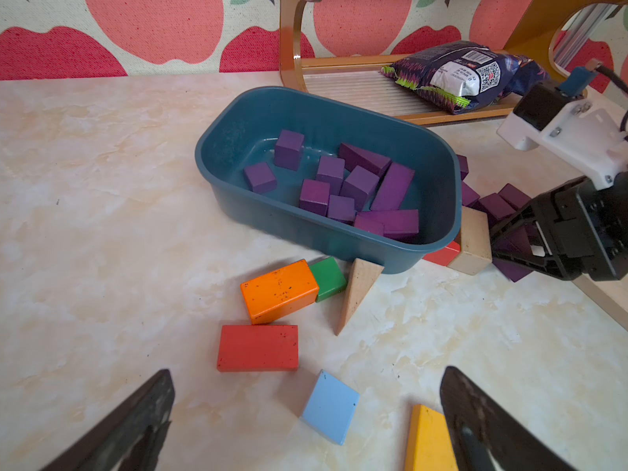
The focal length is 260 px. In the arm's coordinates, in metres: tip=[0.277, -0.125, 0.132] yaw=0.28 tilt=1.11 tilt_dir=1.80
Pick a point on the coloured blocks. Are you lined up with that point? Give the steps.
Coloured blocks: pixel (278, 291)
Where the gripper would land if it went straight down: (288, 409)
Gap right in the picture ≈ -0.011 m
Gap up in the picture ≈ 0.073 m
Picture right, in the arm's axes = (cos(yaw), sin(yaw)) = (cos(0.28), sin(0.28)) = (0.961, 0.276)
Picture up, in the arm's axes = (-sin(yaw), cos(yaw)) = (-0.276, 0.961)
Move = gap right × picture right + gap up × picture up = -0.011 × (0.961, 0.276) + 0.073 × (-0.276, 0.961) = (-0.031, 0.067) m
New position = tip + move = (0.277, -0.125) + (-0.031, 0.067) = (0.246, -0.058) m
Distance to move = √((-0.031)² + 0.067²) = 0.074 m
Lined up (within 0.02 m)? 0.074 ≥ 0.02, so no
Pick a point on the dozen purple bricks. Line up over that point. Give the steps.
Dozen purple bricks: pixel (360, 185)
Where the gripper would land if it went straight down: (288, 409)
Gap right in the picture ≈ 0.070 m
Gap up in the picture ≈ 0.189 m
Picture right, in the arm's axes = (cos(yaw), sin(yaw)) = (cos(0.28), sin(0.28)) = (0.961, 0.276)
Picture up, in the arm's axes = (-sin(yaw), cos(yaw)) = (-0.276, 0.961)
Move = gap right × picture right + gap up × picture up = 0.070 × (0.961, 0.276) + 0.189 × (-0.276, 0.961) = (0.015, 0.201) m
New position = tip + move = (0.277, -0.125) + (0.015, 0.201) = (0.292, 0.076) m
Distance to move = √(0.015² + 0.201²) = 0.202 m
Lined up before the move (within 0.02 m)? 0.202 ≥ 0.02, so no
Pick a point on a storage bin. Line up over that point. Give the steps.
Storage bin: pixel (291, 223)
Where the gripper would land if it went straight down: (288, 409)
Gap right in the picture ≈ -0.003 m
Gap up in the picture ≈ 0.128 m
Picture right, in the arm's axes = (cos(yaw), sin(yaw)) = (cos(0.28), sin(0.28)) = (0.961, 0.276)
Picture up, in the arm's axes = (-sin(yaw), cos(yaw)) = (-0.276, 0.961)
Move = gap right × picture right + gap up × picture up = -0.003 × (0.961, 0.276) + 0.128 × (-0.276, 0.961) = (-0.038, 0.122) m
New position = tip + move = (0.277, -0.125) + (-0.038, 0.122) = (0.239, -0.003) m
Distance to move = √((-0.038)² + 0.122²) = 0.128 m
Lined up before the move (within 0.02 m)? 0.128 ≥ 0.02, so no
